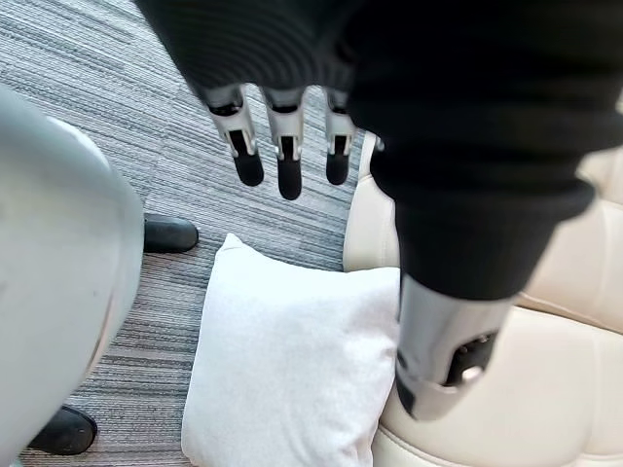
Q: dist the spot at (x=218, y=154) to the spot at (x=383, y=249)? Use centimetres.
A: About 37.2 cm.
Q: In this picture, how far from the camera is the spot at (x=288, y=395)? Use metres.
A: About 0.360 m.
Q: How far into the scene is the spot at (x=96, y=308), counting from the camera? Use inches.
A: About 5.4 in.
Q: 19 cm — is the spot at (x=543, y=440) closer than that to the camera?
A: No.
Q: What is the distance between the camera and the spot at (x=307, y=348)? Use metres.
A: About 0.359 m.
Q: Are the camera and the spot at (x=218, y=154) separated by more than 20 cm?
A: Yes.
